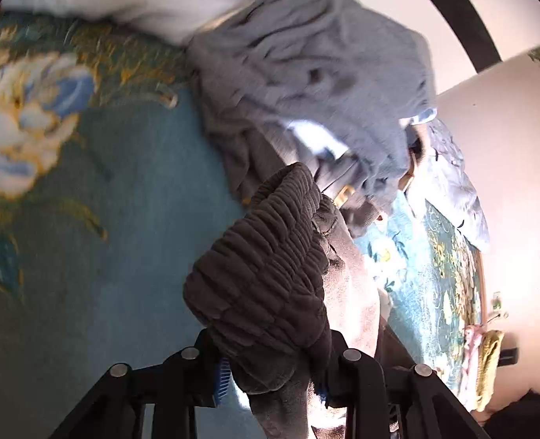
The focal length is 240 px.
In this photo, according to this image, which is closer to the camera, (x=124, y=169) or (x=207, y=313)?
(x=207, y=313)

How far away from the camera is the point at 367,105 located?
230 millimetres

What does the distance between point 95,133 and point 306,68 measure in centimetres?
21.9

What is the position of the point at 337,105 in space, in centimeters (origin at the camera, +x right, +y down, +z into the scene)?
(7.0, -12.1, 22.6)

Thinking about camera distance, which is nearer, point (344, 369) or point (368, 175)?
point (344, 369)

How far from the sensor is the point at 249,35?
0.737ft

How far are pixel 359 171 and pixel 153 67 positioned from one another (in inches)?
11.44

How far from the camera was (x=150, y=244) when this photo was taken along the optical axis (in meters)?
0.180

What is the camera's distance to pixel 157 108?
0.718 ft

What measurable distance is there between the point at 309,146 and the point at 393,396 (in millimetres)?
244

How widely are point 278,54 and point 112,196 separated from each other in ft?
0.730

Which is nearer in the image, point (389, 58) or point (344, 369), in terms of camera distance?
point (344, 369)

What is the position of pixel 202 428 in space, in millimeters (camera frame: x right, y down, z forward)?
(-58, 176, 143)

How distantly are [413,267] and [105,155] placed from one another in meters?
0.507

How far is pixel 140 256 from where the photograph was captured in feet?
0.564

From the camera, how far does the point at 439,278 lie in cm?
47.6

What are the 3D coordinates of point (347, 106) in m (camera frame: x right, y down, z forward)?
(0.081, -0.121, 0.228)

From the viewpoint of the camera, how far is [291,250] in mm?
87

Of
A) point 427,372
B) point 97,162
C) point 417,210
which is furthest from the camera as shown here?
point 417,210

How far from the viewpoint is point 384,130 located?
26.1 cm

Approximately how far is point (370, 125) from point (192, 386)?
0.941 ft

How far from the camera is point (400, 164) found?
32.7 cm

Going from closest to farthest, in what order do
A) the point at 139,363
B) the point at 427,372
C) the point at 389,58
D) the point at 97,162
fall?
the point at 427,372 → the point at 139,363 → the point at 97,162 → the point at 389,58
